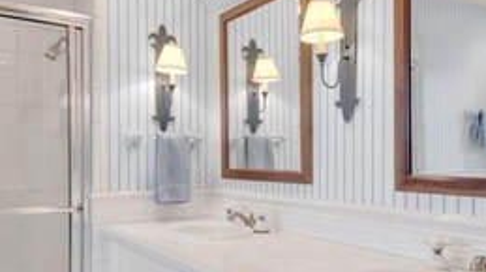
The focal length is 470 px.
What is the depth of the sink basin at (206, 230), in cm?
213.9
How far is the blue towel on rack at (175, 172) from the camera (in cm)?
229.7
